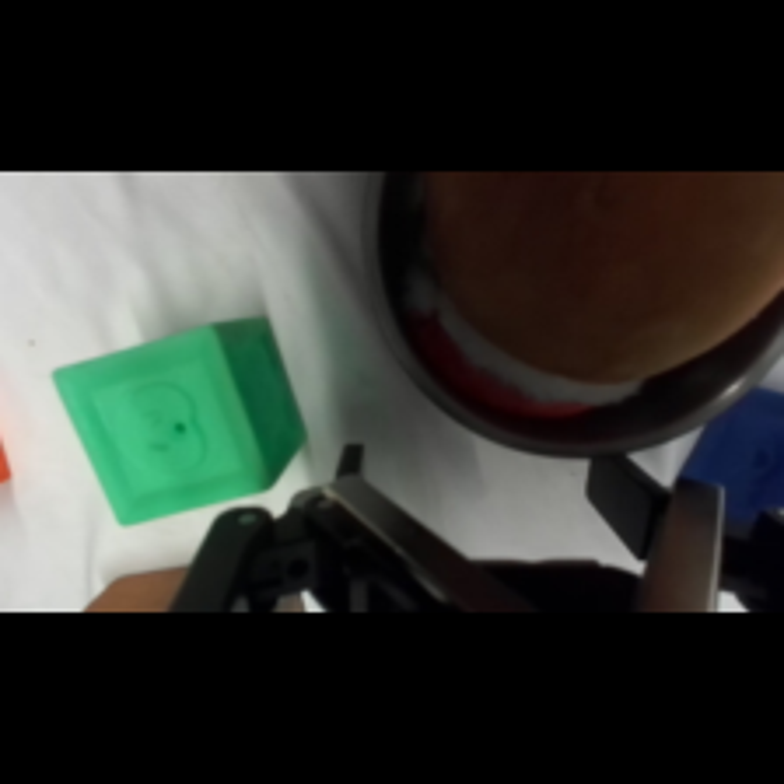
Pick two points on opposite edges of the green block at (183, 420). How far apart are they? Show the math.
Physical size ≈ 5.5 cm
Edges: (160, 341), (207, 503)
Size in pixels = √((207 - 160)² + (503 - 341)²) = 169 px
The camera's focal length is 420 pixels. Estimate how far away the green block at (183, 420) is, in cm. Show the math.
Depth = focal length · physical size / size in pixels = 420 · 5.5 / 169 = 13.7 cm
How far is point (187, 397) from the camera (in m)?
0.135
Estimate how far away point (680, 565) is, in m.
0.078
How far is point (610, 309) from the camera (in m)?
0.100
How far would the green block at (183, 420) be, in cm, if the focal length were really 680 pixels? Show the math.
Depth = focal length · physical size / size in pixels = 680 · 5.5 / 169 = 22.1 cm
